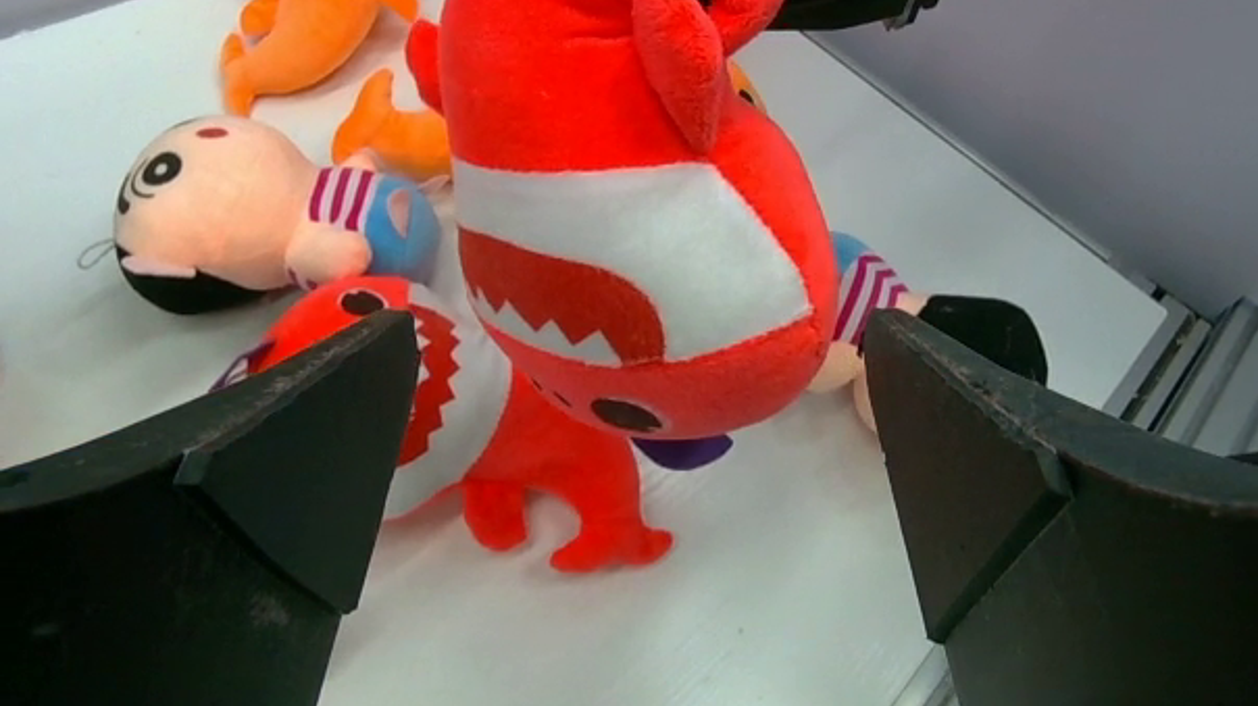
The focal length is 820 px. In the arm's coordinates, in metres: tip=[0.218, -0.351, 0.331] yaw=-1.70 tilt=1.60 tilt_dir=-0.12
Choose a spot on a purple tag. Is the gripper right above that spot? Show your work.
Purple tag: at (692, 452)
Where the gripper would land: (538, 698)
Gap right in the picture ≈ 0.033 m
Gap up in the picture ≈ 0.032 m
Picture right, in the arm's axes = (cos(yaw), sin(yaw)) = (cos(-1.70), sin(-1.70)) = (-0.129, -0.992)
Picture up, in the arm's axes = (-sin(yaw), cos(yaw)) = (0.992, -0.129)
Move = gap right * picture right + gap up * picture up = 0.033 * (-0.129, -0.992) + 0.032 * (0.992, -0.129) = (0.027, -0.037) m
Goal = tip + move = (0.218, -0.351) + (0.027, -0.037) = (0.245, -0.388) m
Distance to move = sqrt(0.027^2 + (-0.037)^2) = 0.046 m
Lined up (within 0.02 m)? 0.046 >= 0.02, so no
